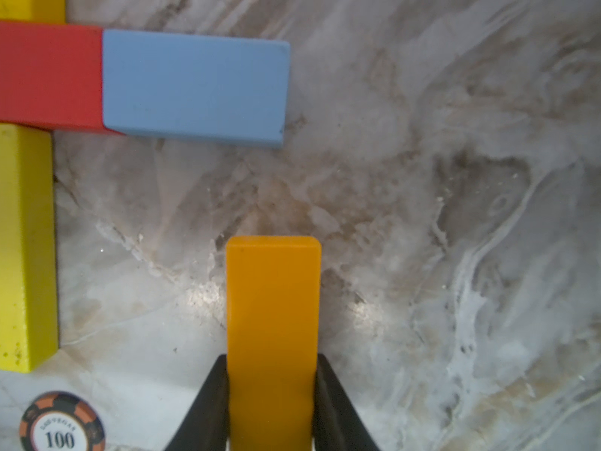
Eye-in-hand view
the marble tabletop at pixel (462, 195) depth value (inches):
4.0
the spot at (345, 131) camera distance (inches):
3.8
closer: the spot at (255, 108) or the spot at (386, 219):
spot at (255, 108)
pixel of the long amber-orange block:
(274, 297)
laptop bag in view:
NO
